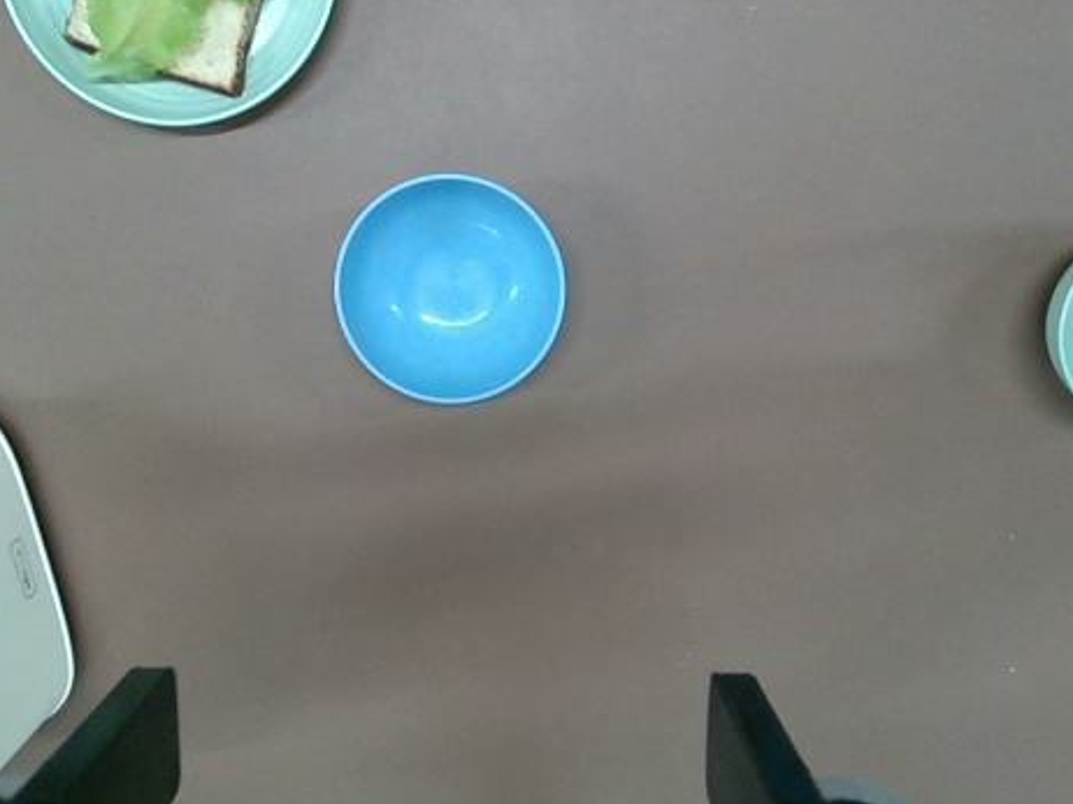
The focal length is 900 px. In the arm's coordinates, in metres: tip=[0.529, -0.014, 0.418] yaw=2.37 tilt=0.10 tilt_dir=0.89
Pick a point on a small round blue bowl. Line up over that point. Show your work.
Small round blue bowl: pixel (447, 261)
Spot straight below the gripper: (482, 331)
Offset right in the image ≈ -0.021 m
Offset up in the image ≈ 0.045 m
Image right, in the arm's axes = (cos(yaw), sin(yaw)) = (cos(2.37), sin(2.37)) = (-0.717, 0.697)
Image up, in the arm's axes = (-sin(yaw), cos(yaw)) = (-0.697, -0.717)
Move = offset right × image right + offset up × image up = -0.021 × (-0.717, 0.697) + 0.045 × (-0.697, -0.717) = (-0.016, -0.047) m
New position = tip + move = (0.529, -0.014) + (-0.016, -0.047) = (0.513, -0.061) m
Distance to move = √((-0.016)² + (-0.047)²) = 0.050 m
Lined up to begin with (within 0.02 m)? 0.050 ≥ 0.02, so no
